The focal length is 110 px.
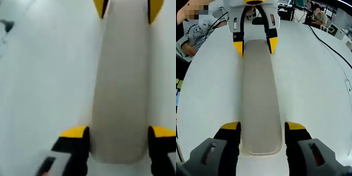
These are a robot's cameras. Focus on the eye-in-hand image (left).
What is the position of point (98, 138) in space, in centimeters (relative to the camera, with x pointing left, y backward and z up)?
(-0.8, -9.9, -4.9)

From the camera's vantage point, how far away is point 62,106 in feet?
0.473

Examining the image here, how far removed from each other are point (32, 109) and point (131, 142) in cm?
14.5

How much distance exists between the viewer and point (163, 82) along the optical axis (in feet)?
0.375

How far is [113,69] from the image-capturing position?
0.105 m

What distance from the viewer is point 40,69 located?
0.167 metres

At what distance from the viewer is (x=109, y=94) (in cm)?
10.1

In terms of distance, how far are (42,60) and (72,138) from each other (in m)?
0.132

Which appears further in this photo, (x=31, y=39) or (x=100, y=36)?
(x=31, y=39)

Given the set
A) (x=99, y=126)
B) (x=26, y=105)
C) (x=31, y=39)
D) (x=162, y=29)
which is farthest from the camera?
(x=31, y=39)

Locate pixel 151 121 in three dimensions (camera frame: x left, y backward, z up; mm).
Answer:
(-72, -111, -41)

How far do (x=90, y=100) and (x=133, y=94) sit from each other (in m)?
0.056

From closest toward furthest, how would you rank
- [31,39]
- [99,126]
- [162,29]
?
[99,126]
[162,29]
[31,39]

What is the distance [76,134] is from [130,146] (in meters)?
0.050

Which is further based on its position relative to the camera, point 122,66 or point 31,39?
point 31,39

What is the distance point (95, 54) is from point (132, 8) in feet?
0.272

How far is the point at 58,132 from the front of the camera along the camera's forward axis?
14.0 centimetres

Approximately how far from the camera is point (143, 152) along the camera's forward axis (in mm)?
86

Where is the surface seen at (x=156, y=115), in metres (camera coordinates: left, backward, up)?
(-0.078, -0.111, -0.034)

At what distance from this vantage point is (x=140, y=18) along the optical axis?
0.111 m

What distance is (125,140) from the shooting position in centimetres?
9.1

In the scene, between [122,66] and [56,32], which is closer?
[122,66]

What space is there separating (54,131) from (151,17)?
21.2 centimetres
